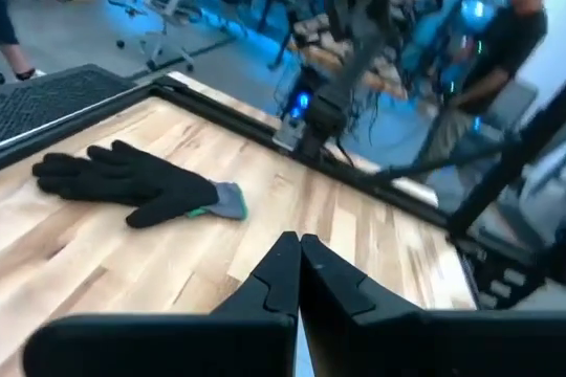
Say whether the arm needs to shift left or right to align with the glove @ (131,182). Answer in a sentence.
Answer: The lateral correction needed for the glove @ (131,182) is to the left.
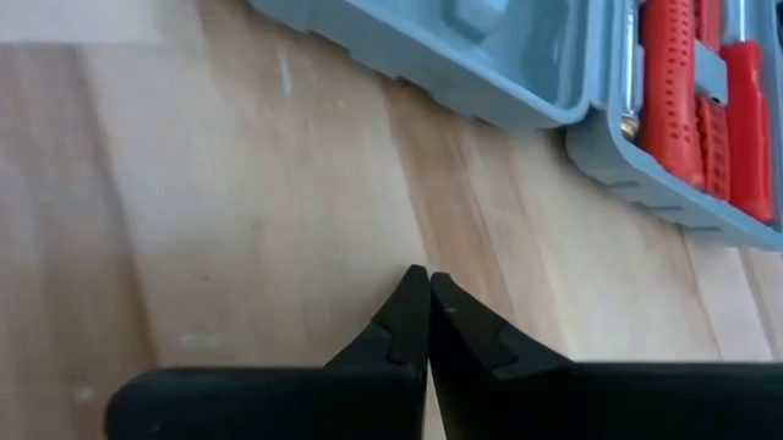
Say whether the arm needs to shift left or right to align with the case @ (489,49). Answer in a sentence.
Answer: The lateral correction needed for the case @ (489,49) is to the right.
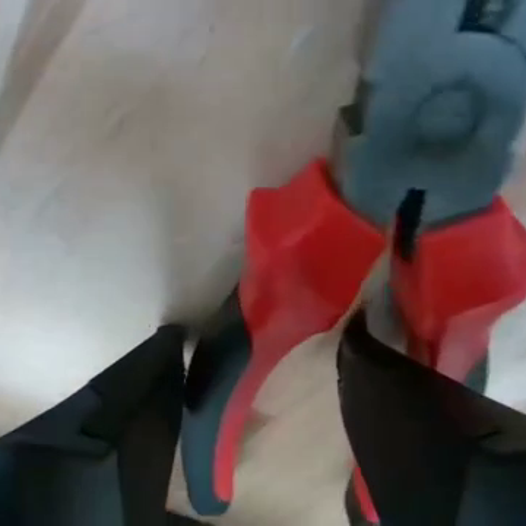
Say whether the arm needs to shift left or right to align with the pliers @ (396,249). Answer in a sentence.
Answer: The lateral correction needed for the pliers @ (396,249) is to the right.
